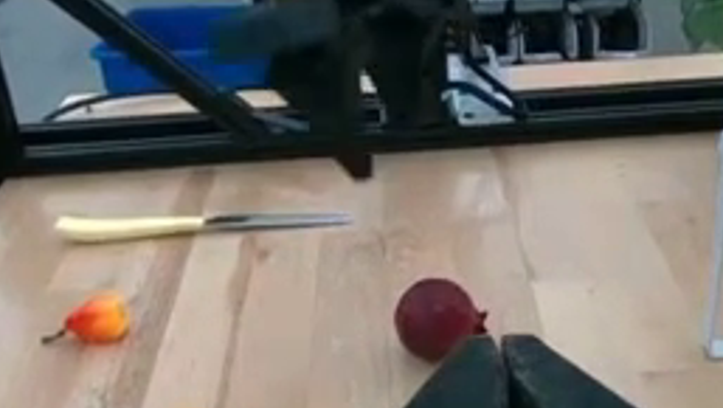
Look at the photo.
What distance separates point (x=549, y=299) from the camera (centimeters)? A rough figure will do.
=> 57
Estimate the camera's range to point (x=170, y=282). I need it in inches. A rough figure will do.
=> 25
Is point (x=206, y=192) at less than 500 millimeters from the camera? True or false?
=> false
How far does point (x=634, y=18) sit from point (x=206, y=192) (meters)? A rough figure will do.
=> 1.94
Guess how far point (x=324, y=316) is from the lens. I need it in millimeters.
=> 576
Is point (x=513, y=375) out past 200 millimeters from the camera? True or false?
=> false
